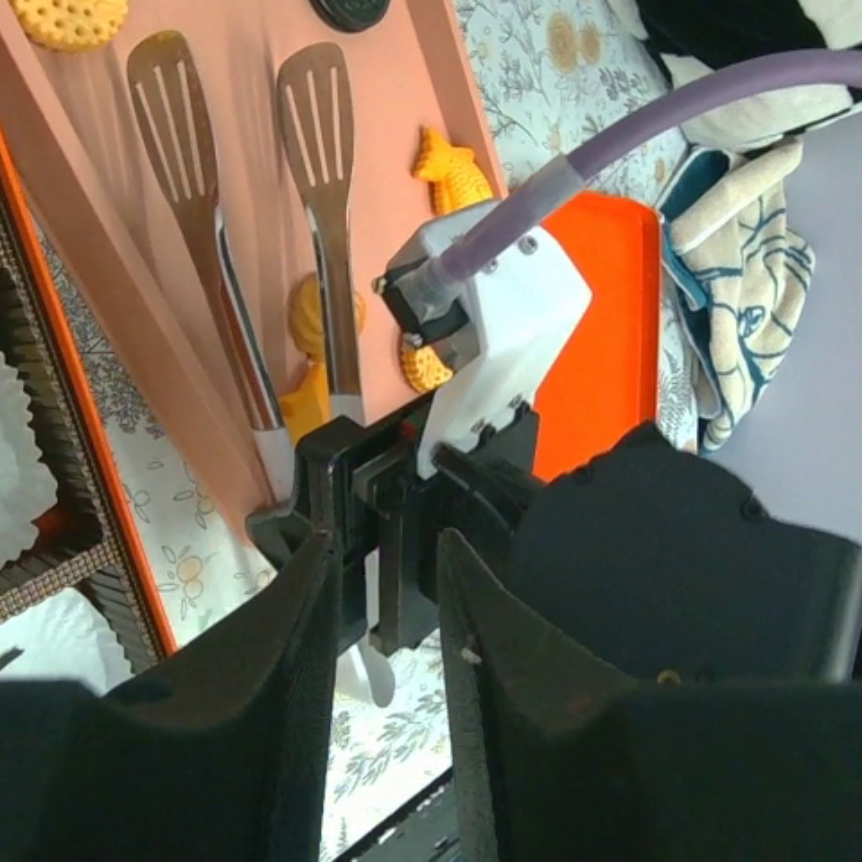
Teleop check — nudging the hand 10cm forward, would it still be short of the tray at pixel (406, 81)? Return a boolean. true
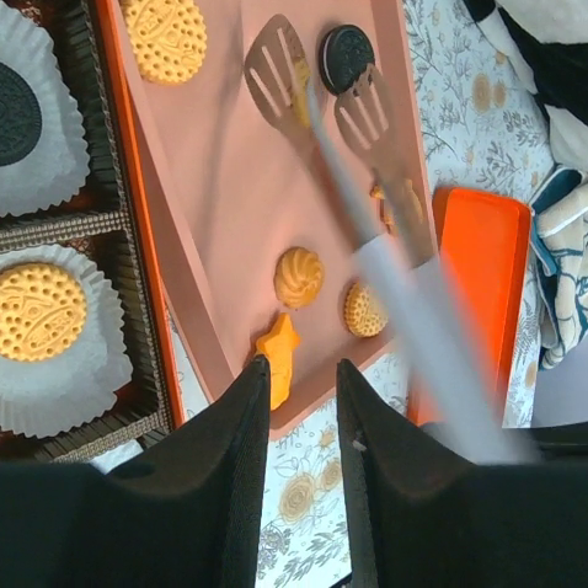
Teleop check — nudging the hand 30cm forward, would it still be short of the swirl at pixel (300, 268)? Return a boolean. false
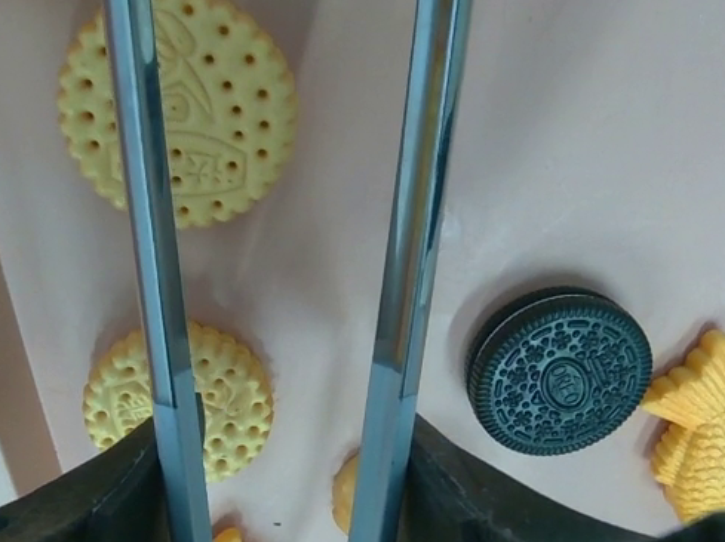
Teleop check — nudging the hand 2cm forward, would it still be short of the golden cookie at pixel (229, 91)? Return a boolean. true
